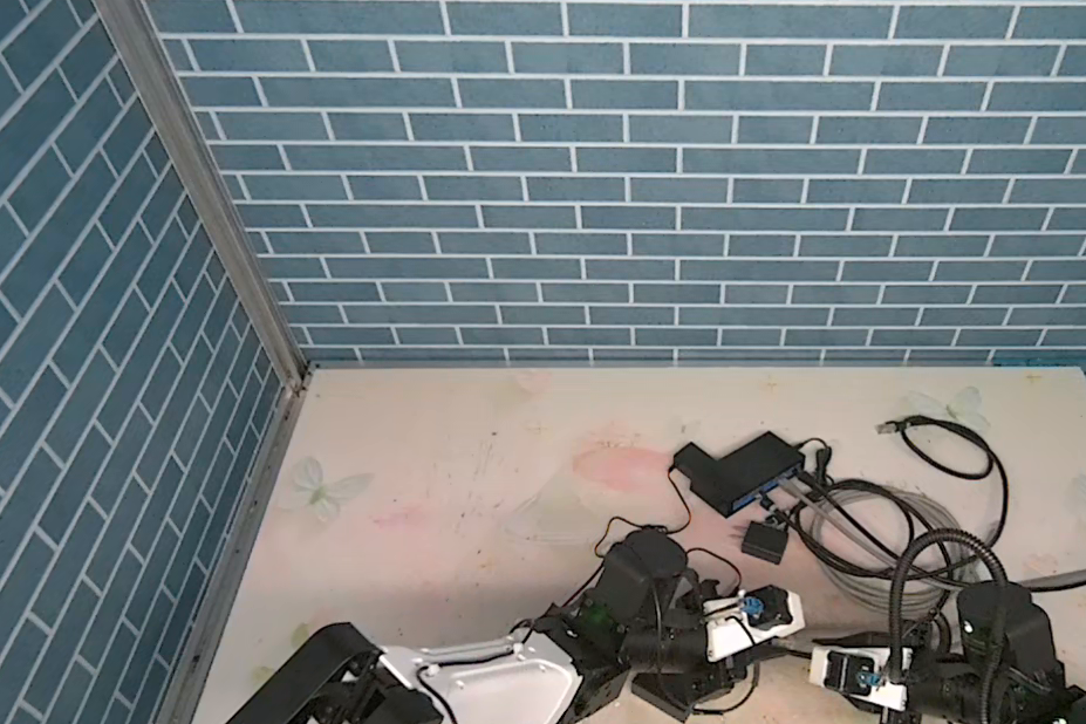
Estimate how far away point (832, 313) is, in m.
1.215
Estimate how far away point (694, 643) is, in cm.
76.5
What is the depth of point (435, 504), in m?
1.090
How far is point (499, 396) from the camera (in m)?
1.216
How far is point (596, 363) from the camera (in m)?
1.294
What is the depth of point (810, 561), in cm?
102.6
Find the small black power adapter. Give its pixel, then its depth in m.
(764, 540), 1.037 m
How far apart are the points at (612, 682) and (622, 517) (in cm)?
39.5
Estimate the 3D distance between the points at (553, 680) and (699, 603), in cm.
20.9
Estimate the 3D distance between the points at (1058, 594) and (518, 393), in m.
0.742
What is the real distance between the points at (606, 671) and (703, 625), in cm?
10.8
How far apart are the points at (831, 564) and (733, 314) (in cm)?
39.7
